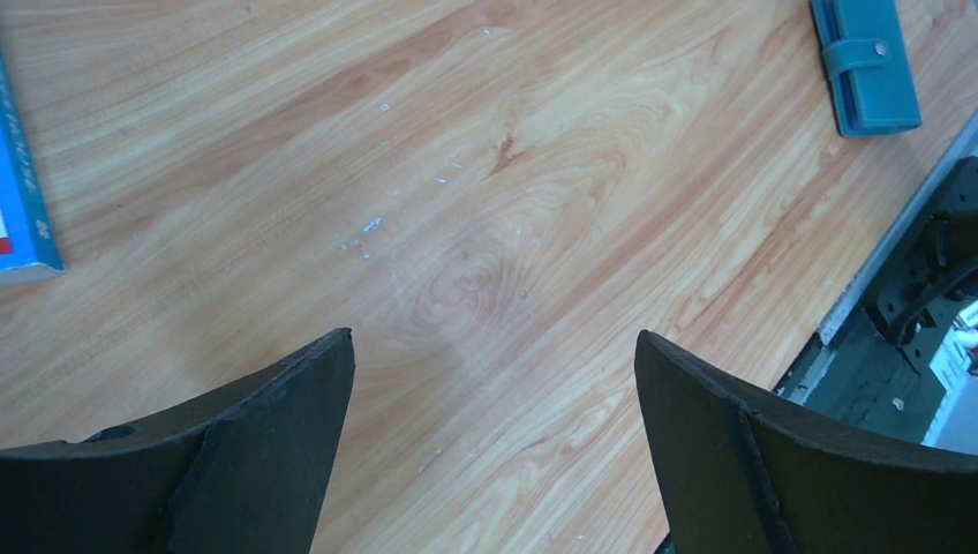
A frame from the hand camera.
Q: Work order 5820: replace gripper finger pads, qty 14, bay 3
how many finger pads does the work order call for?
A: 14 pads
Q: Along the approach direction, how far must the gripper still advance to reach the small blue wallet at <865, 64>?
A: around 25.1 cm
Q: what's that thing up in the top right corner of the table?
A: It's a teal-blue wallet or case with a snap strap.
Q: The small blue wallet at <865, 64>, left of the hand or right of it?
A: right
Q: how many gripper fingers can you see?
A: two
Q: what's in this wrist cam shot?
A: A wood-grain tabletop seen between two dark gripper fingers, with part of a blue box at the left edge and a teal snap-closure wallet or case near the top right.
